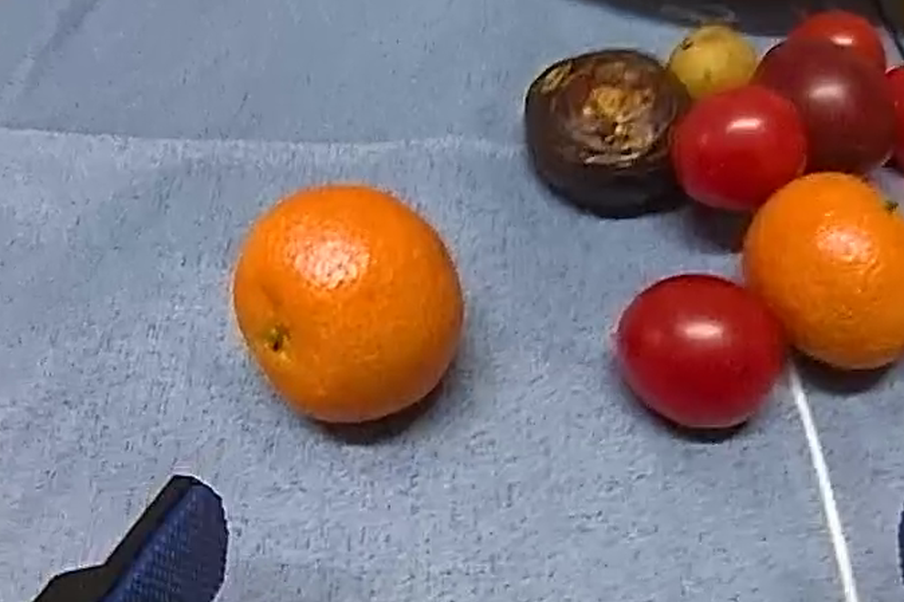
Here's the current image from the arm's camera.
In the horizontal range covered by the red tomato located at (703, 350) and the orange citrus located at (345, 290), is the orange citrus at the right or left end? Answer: Left.
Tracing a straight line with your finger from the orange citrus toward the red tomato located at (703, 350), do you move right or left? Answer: Right.
